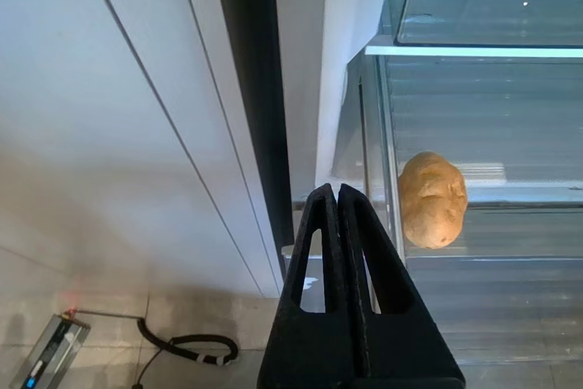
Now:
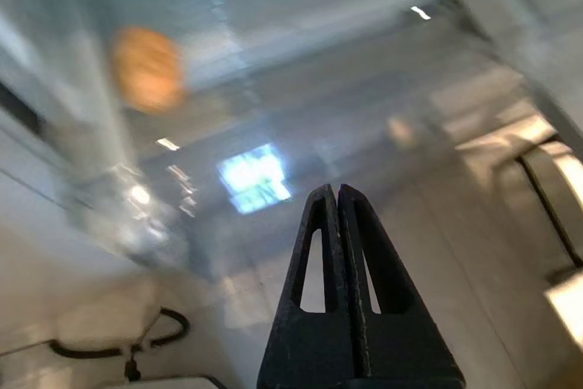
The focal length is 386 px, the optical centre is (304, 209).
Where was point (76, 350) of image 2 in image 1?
[157, 337]
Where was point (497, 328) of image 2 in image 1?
out of view
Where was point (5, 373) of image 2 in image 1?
[94, 332]
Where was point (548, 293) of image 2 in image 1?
out of view
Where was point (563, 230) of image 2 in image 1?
out of view
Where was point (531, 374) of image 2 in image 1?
out of view
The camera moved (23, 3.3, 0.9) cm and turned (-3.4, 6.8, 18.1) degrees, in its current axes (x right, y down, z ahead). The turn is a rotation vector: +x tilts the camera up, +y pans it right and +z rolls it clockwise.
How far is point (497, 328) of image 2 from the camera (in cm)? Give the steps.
In image 1: out of view, so can't triangulate
Depth ≈ 120.7 cm
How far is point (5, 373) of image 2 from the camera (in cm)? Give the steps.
In image 1: (94, 332)
Lens distortion: small
Without the rotation = (94, 332) rotated by (3.4, -6.8, -18.1) degrees = (86, 384)
Parallax in x = 86 - 5 = 81 px
Pixels from centre = 86 - 304 = -218 px
Depth = (focal length * move right - pixels from centre * move ahead) / parallax = (386 * 23 - (-218) * 0.9) / 81 = (8878 - (-196.2)) / 81 = 9074.2 / 81 = 112.0 cm
